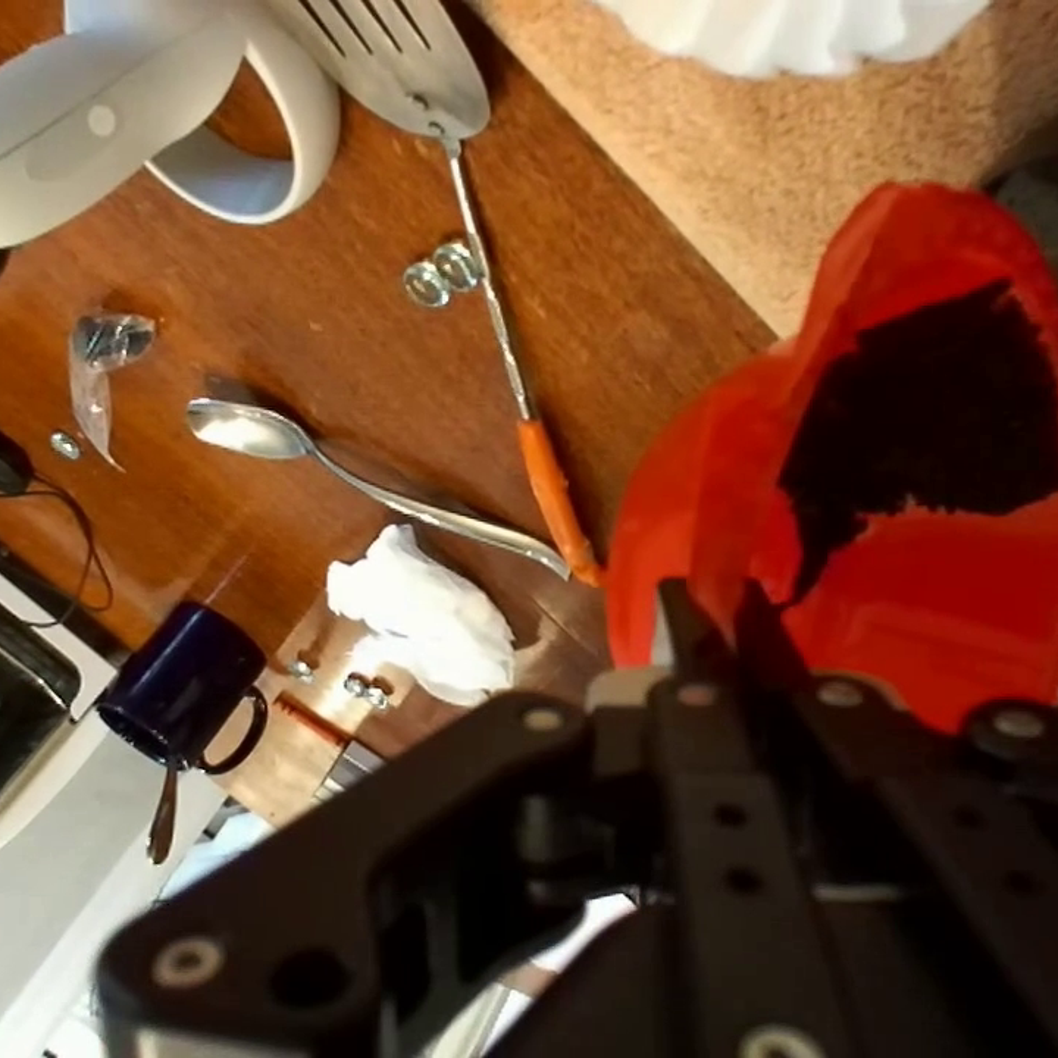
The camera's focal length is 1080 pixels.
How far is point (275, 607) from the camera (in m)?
0.742
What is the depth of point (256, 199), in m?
0.402
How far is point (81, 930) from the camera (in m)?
1.811
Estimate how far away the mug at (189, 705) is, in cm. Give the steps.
Real size ≈ 11.1 cm
Edges: (151, 759), (243, 631)
Apparent size = √((243 − 151)² + (759 − 631)²) = 158 px
Depth = focal length × real size ÷ apparent size = 1080 × 11.1 ÷ 158 = 75.9 cm
